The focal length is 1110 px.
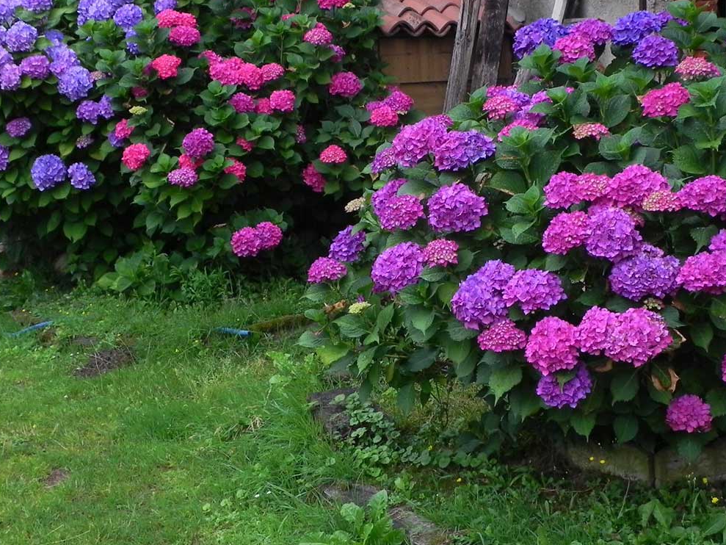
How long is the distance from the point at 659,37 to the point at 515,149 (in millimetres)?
742

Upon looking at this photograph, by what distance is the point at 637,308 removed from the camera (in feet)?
10.5

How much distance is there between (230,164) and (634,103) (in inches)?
115

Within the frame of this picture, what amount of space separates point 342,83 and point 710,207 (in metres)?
3.66

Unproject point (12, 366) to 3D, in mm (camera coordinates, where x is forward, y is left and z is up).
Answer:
(5922, 1813, -482)

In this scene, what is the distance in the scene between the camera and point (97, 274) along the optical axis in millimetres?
6787

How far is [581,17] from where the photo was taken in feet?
25.0

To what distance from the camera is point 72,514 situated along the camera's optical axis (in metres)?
4.17

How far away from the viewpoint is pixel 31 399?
17.6ft

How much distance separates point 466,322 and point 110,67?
3.77 meters

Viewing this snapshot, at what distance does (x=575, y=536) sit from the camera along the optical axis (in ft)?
11.2

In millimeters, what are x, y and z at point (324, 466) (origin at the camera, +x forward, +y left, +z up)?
(4133, 141, -709)

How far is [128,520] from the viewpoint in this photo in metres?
4.08

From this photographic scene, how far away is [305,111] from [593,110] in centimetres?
320

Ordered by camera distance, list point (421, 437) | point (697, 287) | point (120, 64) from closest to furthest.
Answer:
1. point (697, 287)
2. point (421, 437)
3. point (120, 64)

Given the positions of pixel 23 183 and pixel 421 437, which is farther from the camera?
pixel 23 183

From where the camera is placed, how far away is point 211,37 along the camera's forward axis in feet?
22.0

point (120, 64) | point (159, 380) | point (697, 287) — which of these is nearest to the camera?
point (697, 287)

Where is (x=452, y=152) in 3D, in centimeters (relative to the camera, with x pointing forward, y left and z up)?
(361, -29, 39)

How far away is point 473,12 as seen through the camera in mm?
7209

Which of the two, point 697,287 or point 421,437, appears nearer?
point 697,287

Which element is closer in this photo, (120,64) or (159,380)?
(159,380)

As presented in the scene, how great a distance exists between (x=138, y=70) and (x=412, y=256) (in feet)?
10.6
